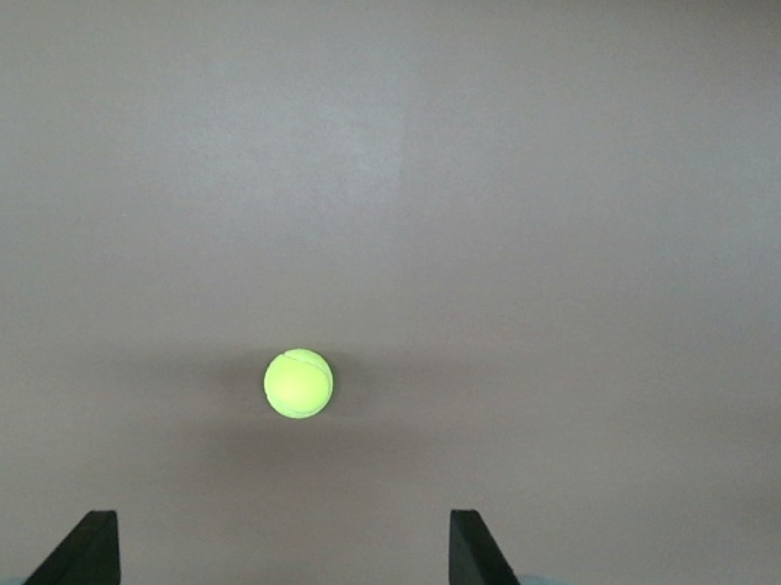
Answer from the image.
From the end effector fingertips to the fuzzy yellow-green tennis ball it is 13.0 inches.
